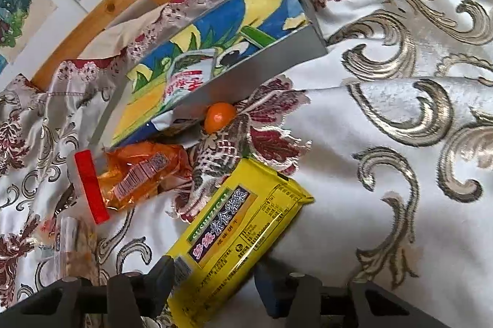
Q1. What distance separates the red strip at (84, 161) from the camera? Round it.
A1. Its depth is about 0.21m.

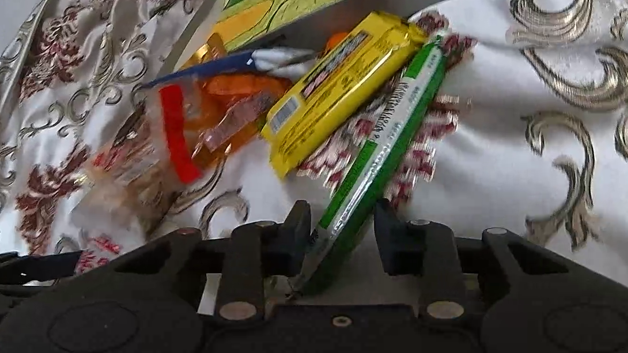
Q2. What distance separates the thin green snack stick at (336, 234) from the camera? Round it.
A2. Its depth is about 0.13m.

